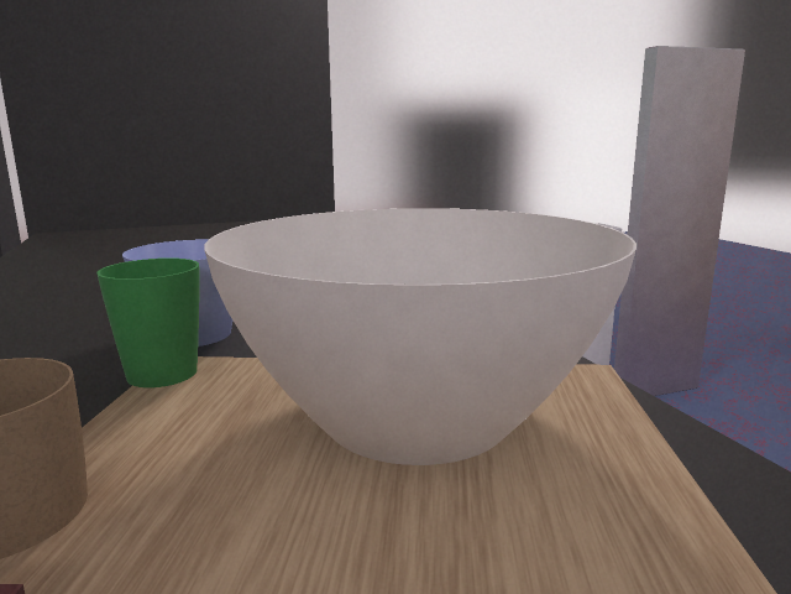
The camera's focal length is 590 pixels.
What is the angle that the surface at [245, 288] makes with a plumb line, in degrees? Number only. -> 9
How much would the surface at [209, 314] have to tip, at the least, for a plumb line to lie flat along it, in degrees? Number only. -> 13
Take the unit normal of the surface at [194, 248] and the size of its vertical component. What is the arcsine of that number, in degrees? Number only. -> 12
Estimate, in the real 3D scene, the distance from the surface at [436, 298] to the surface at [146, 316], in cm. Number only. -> 24.6
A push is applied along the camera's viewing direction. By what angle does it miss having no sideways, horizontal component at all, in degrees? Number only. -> 74
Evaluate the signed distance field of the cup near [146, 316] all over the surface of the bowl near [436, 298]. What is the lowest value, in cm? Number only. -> 5.4
